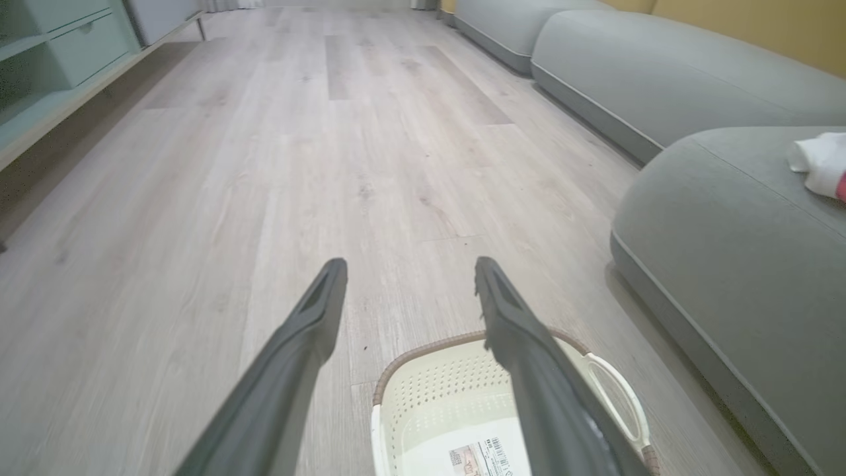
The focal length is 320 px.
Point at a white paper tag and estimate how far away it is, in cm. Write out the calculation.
Position in the image: (480, 460)
Opposite edges: (449, 456), (506, 456)
Size in pixels = 506 − 449 = 57 px
True size ≈ 8.4 cm
Distance from the camera = focal length × true size / size in pixels = 320 × 8.4 / 57 = 47.2 cm
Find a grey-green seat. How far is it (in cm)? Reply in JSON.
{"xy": [730, 238], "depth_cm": 45.9}
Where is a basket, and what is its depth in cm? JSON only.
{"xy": [445, 424], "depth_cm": 49.8}
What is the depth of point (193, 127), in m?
1.199
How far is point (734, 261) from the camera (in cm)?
45.3
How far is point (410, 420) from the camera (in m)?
0.487
